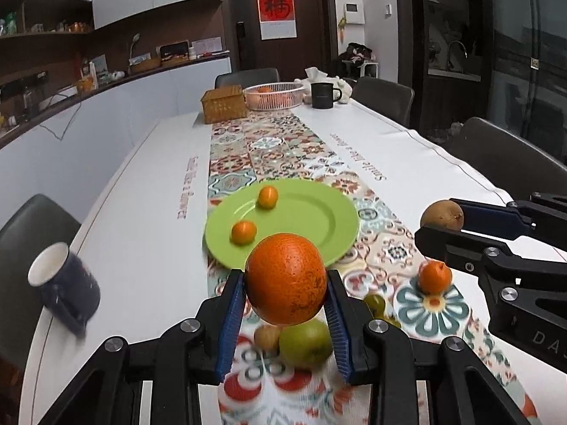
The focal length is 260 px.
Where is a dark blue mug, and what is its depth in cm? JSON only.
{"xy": [69, 290], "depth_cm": 22.8}
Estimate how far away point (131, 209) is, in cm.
47.0
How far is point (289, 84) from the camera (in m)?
1.08
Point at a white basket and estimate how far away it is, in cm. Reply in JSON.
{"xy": [285, 93], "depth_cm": 91.9}
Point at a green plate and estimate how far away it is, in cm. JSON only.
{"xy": [311, 209], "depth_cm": 40.8}
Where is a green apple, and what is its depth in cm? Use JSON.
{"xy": [307, 343], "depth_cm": 19.7}
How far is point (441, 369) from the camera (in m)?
0.06
